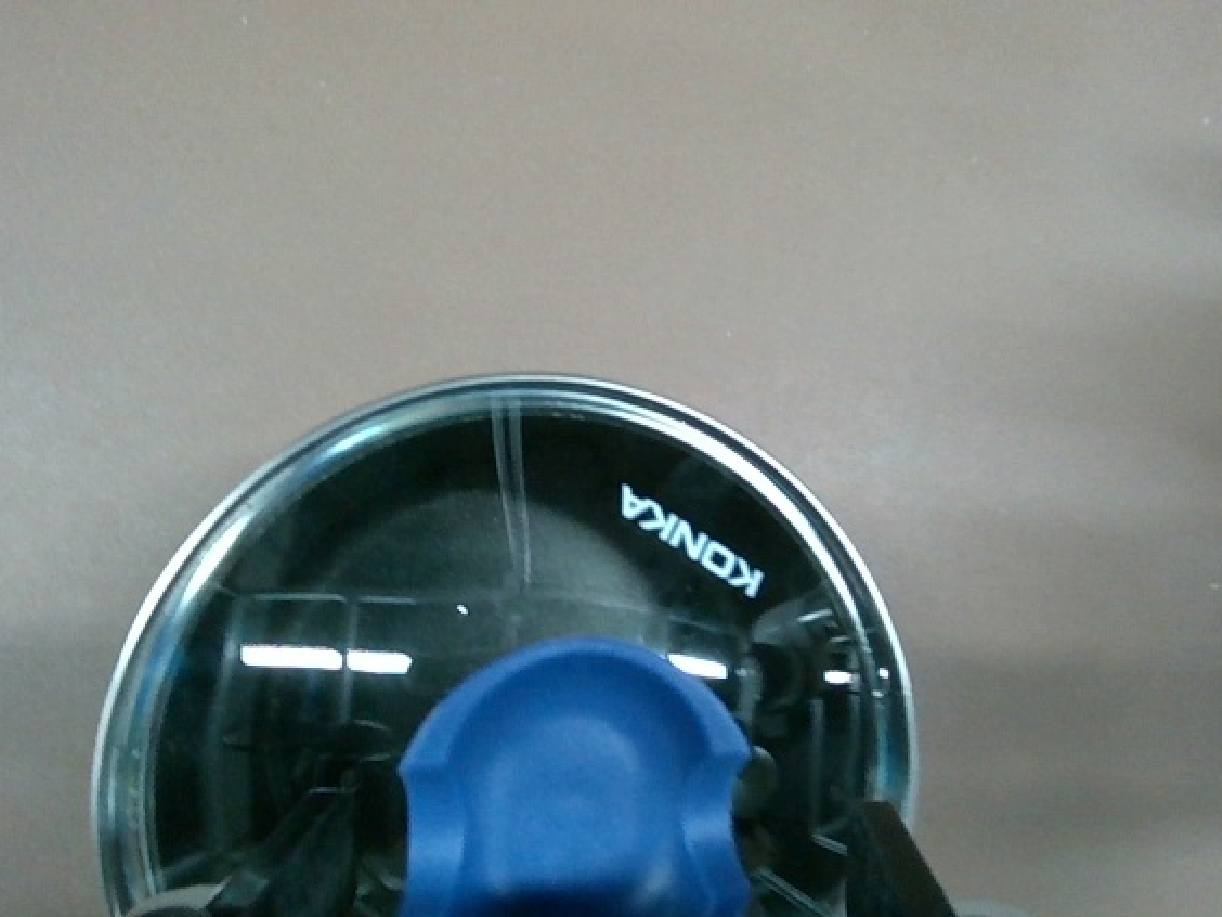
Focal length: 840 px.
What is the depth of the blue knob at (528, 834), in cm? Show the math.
Physical size ≈ 5.0 cm
Edge pixels: (408, 834), (733, 834)
Apparent size = 733 − 408 = 325 px
Distance from the camera = focal length × physical size / apparent size = 840 × 5.0 / 325 = 12.9 cm
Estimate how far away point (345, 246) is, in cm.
25.8
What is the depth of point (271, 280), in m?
0.252
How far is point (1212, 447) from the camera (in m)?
0.323
